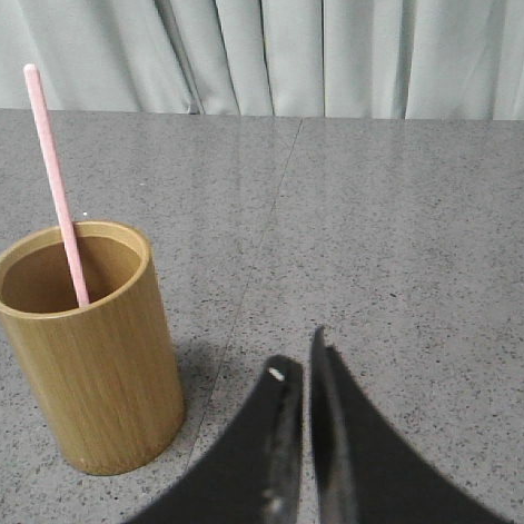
A ruler laid along the bamboo cylinder would read about 15 cm.
The z-distance from the camera to the bamboo cylinder is 28 cm.
